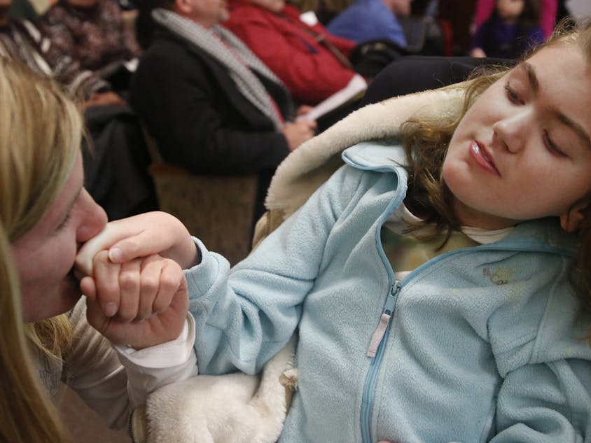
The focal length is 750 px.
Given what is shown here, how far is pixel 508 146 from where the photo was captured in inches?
34.0

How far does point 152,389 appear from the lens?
89 cm

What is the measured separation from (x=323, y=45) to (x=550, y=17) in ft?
5.11

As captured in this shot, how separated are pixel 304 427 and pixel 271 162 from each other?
1.44m

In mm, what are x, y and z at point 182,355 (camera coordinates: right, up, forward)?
(-133, -157, 869)

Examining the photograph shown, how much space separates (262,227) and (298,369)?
0.94 ft

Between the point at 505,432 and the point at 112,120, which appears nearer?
the point at 505,432

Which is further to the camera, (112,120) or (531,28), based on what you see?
(531,28)

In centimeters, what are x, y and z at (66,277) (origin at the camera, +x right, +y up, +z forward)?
(-24, -6, 75)

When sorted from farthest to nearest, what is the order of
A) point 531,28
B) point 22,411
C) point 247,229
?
point 531,28 → point 247,229 → point 22,411

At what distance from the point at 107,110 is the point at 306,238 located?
1.53 m

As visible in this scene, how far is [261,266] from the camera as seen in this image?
998 mm

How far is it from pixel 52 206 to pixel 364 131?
1.77 feet

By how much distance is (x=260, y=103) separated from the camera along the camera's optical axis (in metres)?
2.45

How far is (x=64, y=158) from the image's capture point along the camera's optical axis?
2.09 ft

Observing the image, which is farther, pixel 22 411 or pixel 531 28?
pixel 531 28

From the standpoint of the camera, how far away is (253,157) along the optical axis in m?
2.29

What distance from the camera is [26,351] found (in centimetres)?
65

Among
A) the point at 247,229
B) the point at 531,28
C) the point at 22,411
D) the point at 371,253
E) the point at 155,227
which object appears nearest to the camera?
the point at 22,411

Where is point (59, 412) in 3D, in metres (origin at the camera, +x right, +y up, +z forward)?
(-0.26, -0.21, 0.80)

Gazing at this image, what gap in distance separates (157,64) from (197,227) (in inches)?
20.6

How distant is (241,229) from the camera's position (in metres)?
2.27

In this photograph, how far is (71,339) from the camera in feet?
3.05
